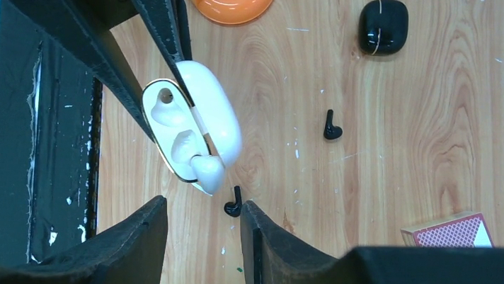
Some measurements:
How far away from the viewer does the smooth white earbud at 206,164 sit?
134 mm

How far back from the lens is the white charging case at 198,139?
147 mm

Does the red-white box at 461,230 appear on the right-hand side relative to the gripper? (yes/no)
yes

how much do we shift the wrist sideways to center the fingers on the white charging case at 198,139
left: 2 mm

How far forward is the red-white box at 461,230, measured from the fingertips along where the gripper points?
51 mm

